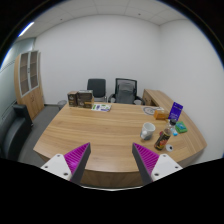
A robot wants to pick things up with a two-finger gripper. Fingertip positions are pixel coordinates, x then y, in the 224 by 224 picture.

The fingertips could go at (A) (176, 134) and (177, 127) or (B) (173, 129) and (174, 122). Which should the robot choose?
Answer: B

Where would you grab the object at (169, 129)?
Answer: [[165, 122], [176, 128]]

